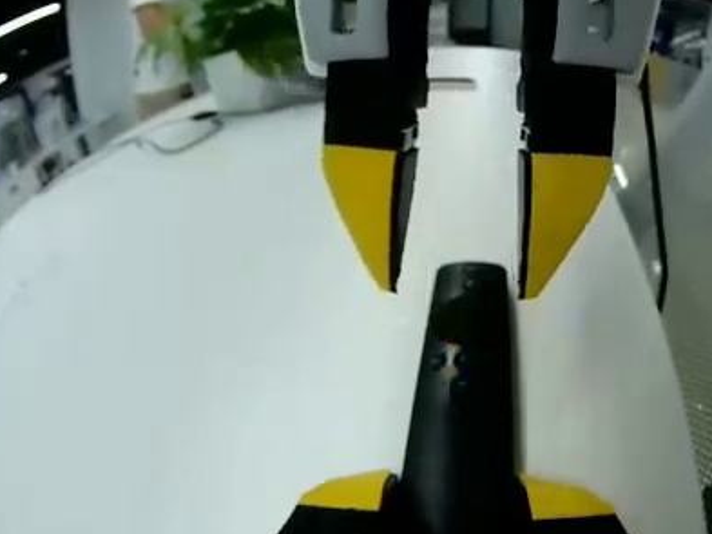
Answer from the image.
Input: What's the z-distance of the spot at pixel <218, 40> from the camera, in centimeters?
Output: 55.1 cm
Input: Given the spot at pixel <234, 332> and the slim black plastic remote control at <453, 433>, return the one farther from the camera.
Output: the spot at pixel <234, 332>
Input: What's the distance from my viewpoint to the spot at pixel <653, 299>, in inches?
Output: 6.4 in
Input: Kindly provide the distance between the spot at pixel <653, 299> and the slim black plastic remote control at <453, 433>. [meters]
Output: 0.141 m
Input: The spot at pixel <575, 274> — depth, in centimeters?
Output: 19.3 cm
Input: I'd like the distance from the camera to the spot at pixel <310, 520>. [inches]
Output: 3.0 in
